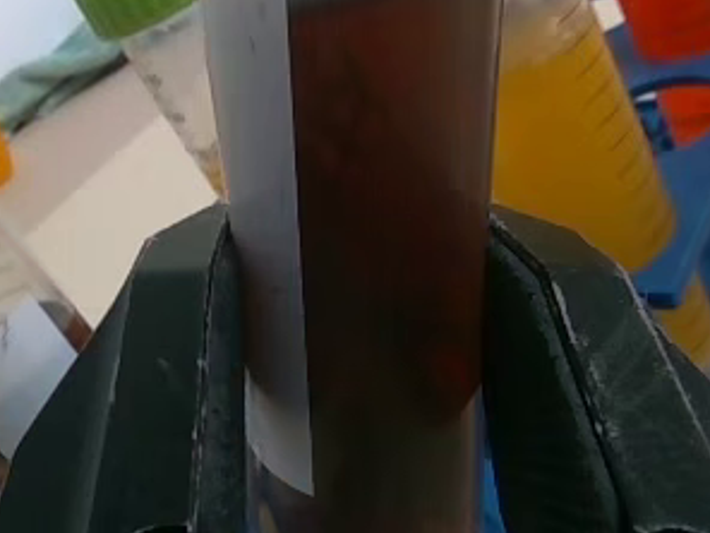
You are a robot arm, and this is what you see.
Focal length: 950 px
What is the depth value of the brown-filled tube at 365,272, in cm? The depth is 8.0 cm.
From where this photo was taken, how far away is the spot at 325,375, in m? It's roughly 0.086 m from the lens.
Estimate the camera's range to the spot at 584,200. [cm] Looks like 15.2 cm.
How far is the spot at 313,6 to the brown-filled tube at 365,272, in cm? Looks like 2.3 cm.
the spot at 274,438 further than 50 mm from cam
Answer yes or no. Yes.
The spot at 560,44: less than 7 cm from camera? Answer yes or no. No.
